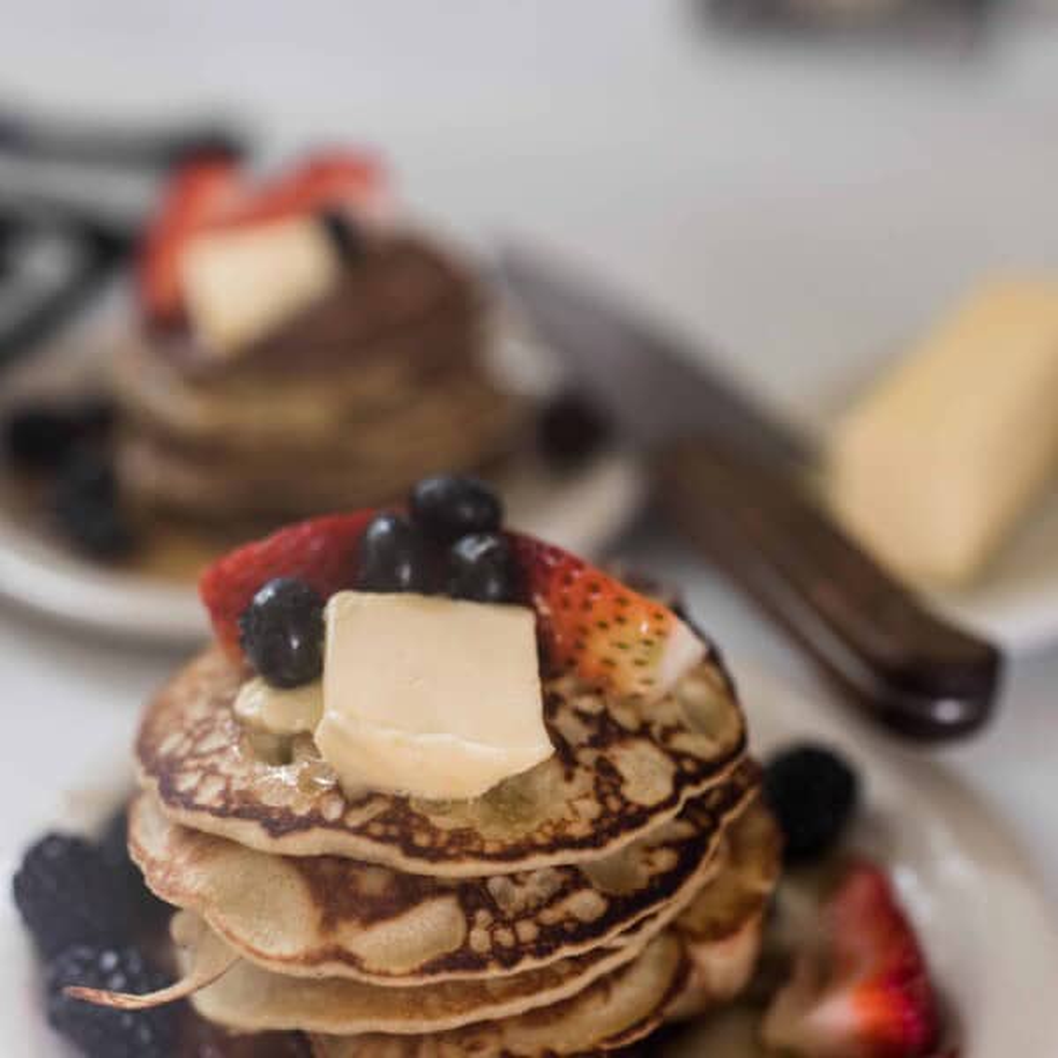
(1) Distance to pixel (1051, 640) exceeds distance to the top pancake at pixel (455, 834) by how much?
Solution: Pixel (1051, 640) is farther by 159 mm.
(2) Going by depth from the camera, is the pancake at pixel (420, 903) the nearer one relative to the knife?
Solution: Yes.
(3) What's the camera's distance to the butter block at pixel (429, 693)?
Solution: The depth is 373 mm.
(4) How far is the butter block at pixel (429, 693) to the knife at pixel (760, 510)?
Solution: roughly 167 mm
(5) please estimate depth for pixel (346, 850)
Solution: About 370 mm.
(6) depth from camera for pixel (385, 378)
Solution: About 606 mm from the camera.
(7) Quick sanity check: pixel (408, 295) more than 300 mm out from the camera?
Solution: Yes.
